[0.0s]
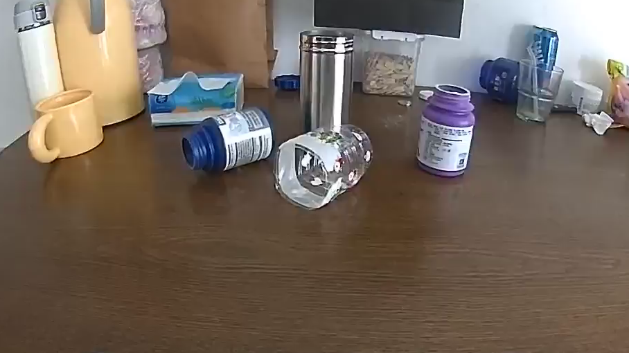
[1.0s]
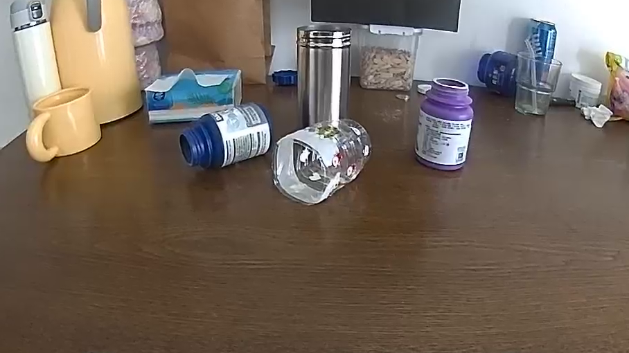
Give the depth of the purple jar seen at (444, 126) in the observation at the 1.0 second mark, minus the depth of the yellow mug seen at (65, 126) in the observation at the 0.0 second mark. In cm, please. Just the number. -7.0
